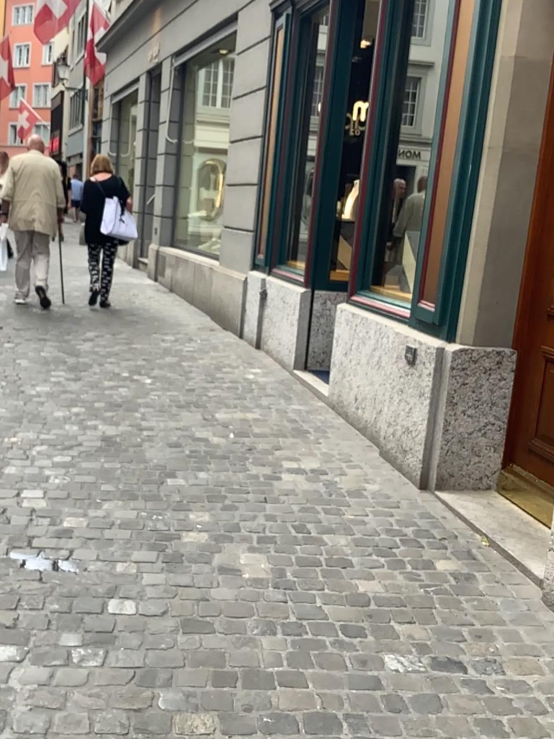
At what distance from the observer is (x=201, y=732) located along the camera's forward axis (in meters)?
2.26

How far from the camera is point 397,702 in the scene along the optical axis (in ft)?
8.13

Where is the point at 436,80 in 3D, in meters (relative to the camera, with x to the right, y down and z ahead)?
(0.75, -1.36, 4.43)

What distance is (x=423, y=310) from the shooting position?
444 cm

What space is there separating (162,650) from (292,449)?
2.14 metres

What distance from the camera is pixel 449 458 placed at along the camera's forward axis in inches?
168

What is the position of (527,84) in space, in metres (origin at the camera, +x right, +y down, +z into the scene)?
(1.06, -1.21, 4.00)

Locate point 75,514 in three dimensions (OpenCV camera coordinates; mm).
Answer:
(-782, 565, 3578)

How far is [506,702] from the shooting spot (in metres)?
2.52

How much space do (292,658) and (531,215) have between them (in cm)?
233

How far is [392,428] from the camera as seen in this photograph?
4718 millimetres

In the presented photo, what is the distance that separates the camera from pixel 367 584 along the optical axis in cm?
322

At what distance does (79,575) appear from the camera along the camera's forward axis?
3.05m

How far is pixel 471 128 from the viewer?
4.15 meters

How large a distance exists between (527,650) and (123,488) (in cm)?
181
